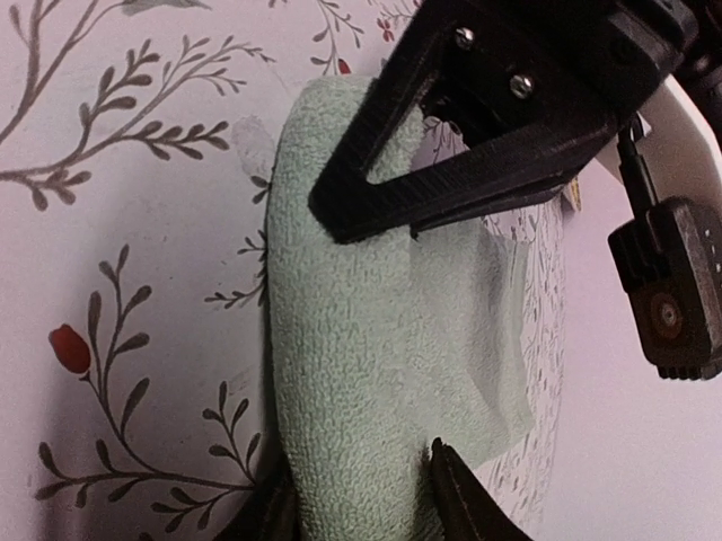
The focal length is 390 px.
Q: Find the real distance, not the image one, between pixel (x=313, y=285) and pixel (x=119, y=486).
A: Roughly 67 mm
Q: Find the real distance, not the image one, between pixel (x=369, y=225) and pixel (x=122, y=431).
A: Roughly 75 mm
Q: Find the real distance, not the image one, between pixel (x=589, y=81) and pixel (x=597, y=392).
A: Roughly 552 mm
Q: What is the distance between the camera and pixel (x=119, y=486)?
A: Roughly 63 mm
